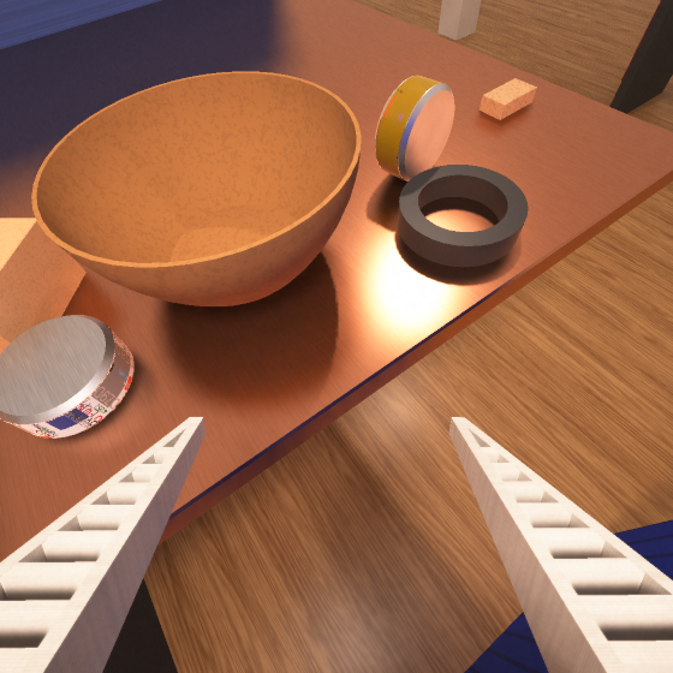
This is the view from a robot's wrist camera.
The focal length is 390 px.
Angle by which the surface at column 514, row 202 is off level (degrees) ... 0
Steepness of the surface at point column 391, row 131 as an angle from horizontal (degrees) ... 66
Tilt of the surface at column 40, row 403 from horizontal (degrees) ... 0
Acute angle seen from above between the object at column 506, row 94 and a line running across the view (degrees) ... 37
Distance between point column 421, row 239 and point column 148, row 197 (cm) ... 24
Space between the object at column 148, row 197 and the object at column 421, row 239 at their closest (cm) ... 6
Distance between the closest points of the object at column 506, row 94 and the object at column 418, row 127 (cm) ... 10
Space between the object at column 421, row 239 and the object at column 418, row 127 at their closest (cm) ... 1
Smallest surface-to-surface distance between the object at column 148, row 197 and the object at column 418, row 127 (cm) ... 5
